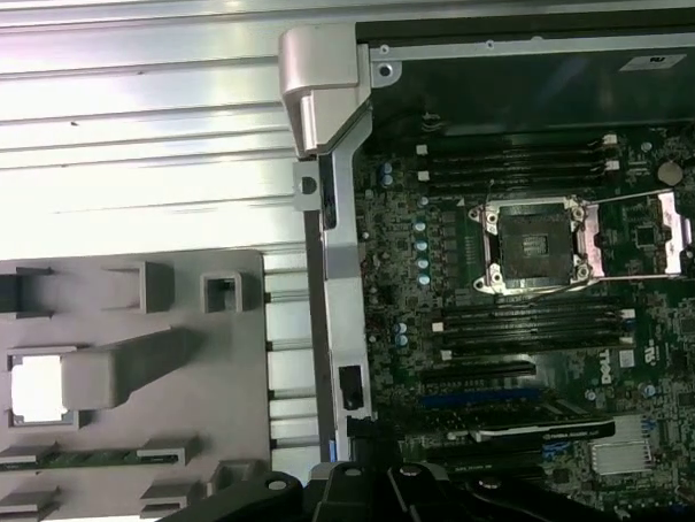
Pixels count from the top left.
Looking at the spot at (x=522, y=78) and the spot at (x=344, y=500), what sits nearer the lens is the spot at (x=344, y=500).
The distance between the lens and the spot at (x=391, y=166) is 36 centimeters.
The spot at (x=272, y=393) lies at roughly 37 centimeters from the camera.
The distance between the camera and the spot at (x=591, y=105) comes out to 32 centimeters.
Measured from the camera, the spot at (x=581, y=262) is 36 centimeters away.
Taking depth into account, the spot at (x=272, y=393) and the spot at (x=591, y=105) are 32 centimeters apart.
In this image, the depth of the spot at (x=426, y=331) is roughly 36 centimeters.
